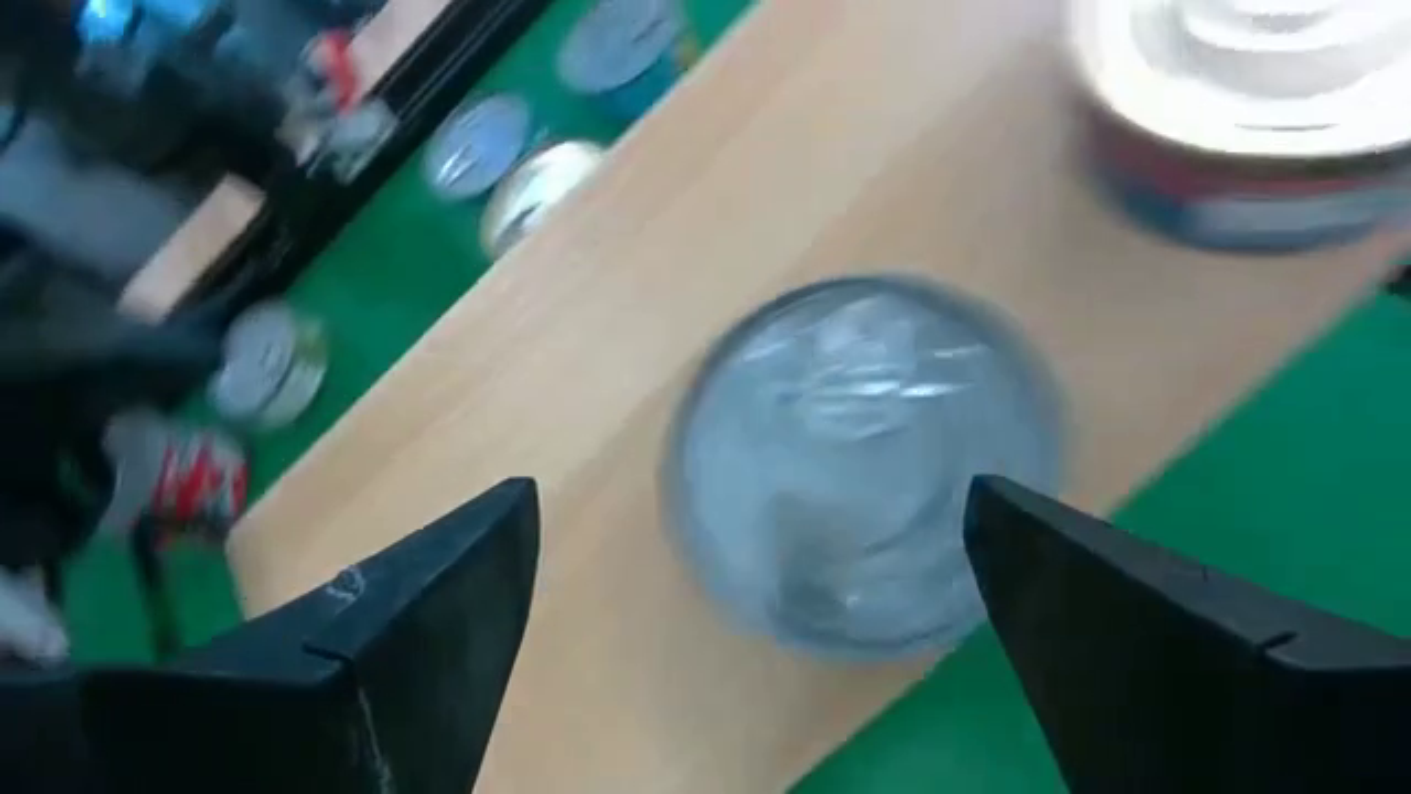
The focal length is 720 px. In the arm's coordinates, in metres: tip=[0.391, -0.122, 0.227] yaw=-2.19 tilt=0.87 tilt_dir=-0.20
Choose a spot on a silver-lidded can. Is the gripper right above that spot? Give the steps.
Silver-lidded can: pixel (867, 462)
Where the gripper would land: (850, 565)
Gap right in the image ~ 0.005 m
Gap up in the image ~ 0.021 m
Image right, in the arm's axes = (cos(yaw), sin(yaw)) = (cos(-2.19), sin(-2.19)) = (-0.580, -0.814)
Image up, in the arm's axes = (-sin(yaw), cos(yaw)) = (0.814, -0.580)
Move = gap right * image right + gap up * image up = 0.005 * (-0.580, -0.814) + 0.021 * (0.814, -0.580) = (0.014, -0.016) m
Goal = tip + move = (0.391, -0.122) + (0.014, -0.016) = (0.405, -0.138) m
Length of the move = sqrt(0.014**2 + (-0.016)**2) = 0.021 m
Lined up (within 0.02 m)? 0.021 >= 0.02, so no
